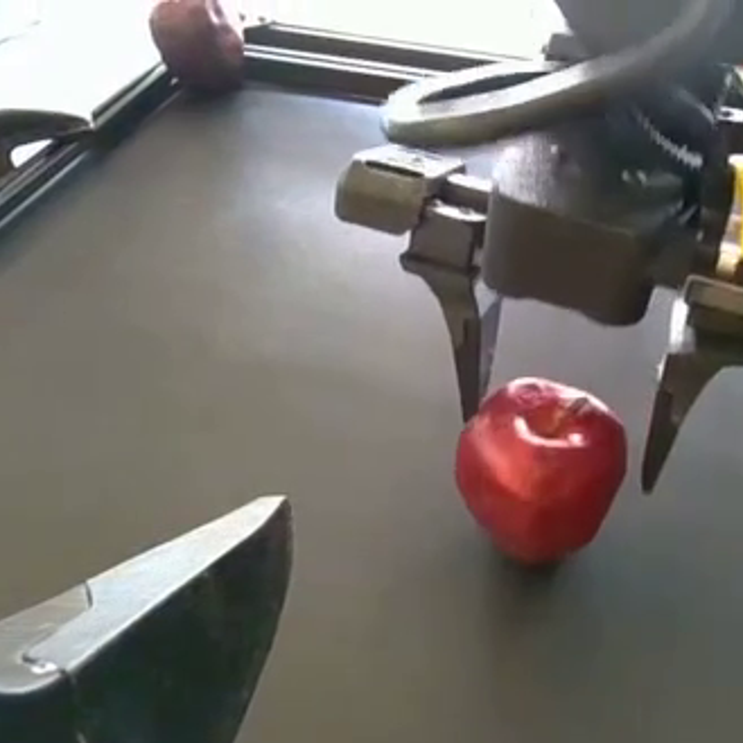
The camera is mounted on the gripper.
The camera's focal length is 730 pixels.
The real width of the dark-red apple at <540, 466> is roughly 64 mm.
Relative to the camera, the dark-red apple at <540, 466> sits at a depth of 266 mm.
